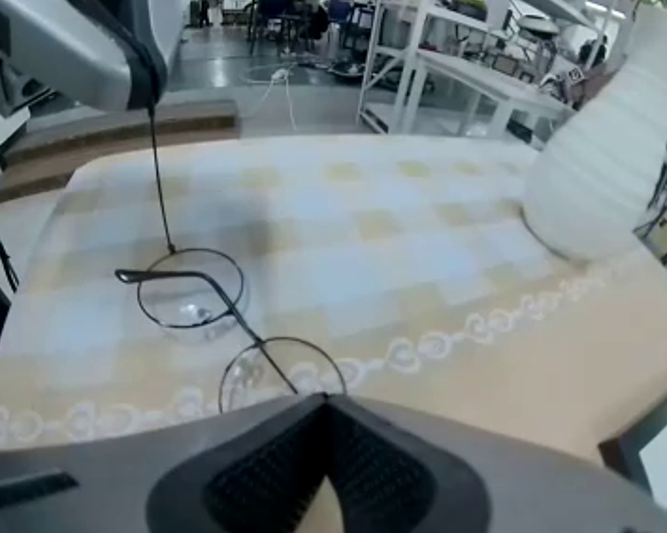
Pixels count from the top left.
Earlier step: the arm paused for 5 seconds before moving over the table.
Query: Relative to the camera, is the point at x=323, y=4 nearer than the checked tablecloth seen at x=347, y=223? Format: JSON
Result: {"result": false}
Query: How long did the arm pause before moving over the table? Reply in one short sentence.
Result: The arm paused for 5 seconds.
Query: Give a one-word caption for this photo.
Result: Glasses
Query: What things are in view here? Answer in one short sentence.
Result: There are glasses, a checked table covering, a white ribbed object, a dark gripper, part of a robot arm, and white shelving in the background.
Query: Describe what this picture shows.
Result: A robot gripper is positioned over a pair of thin-framed glasses on a table with a pale checked covering, with a white ribbed object to the right and a cluttered room behind.
